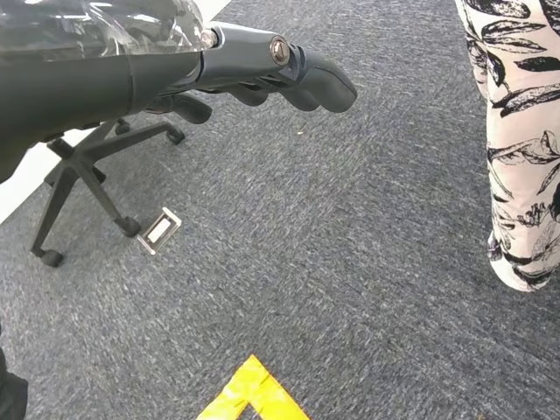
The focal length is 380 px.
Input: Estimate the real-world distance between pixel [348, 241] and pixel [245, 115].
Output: Approximately 34.5 centimeters
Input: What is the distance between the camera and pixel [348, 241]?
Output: Approximately 51.4 centimeters
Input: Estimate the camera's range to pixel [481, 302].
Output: Approximately 41.8 centimeters
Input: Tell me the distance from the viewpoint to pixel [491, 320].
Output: Approximately 40.7 centimeters
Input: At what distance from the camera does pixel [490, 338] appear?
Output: Approximately 39.9 centimeters
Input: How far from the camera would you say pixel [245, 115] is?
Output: Approximately 72.3 centimeters
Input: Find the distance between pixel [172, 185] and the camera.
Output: Approximately 72.9 centimeters
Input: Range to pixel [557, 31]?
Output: Approximately 17.5 centimeters
